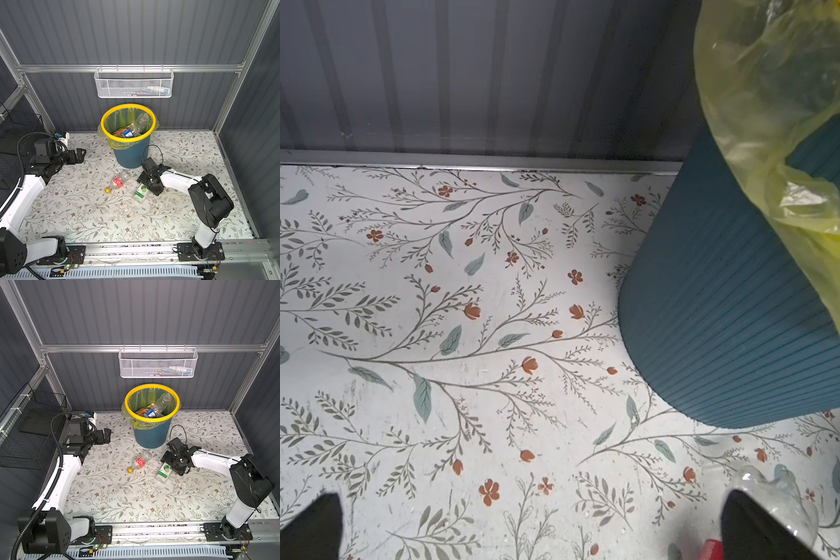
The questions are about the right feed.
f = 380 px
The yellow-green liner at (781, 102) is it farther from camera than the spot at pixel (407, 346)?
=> No
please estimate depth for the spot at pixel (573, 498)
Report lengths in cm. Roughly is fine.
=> 31cm
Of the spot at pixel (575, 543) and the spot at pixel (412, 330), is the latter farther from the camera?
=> Yes
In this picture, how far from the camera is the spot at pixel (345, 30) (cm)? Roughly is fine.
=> 35cm
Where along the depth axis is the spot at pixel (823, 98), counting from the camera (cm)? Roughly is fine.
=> 13cm
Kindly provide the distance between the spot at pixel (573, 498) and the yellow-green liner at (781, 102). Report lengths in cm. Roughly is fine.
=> 28cm
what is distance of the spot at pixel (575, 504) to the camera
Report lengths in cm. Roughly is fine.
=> 30cm
